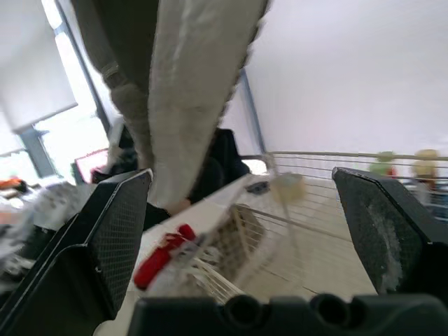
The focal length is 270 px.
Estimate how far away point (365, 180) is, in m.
0.082
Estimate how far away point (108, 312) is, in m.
0.070
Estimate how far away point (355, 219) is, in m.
0.088
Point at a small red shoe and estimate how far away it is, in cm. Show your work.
Position in the image: (161, 257)
Endpoints: (155, 249), (169, 262)
Size in pixels = √((169 − 155)² + (262 − 249)²) = 19 px
Physical size ≈ 4.0 cm
Distance from the camera = focal length × physical size ÷ size in pixels = 270 × 4.0 ÷ 19 = 56.8 cm
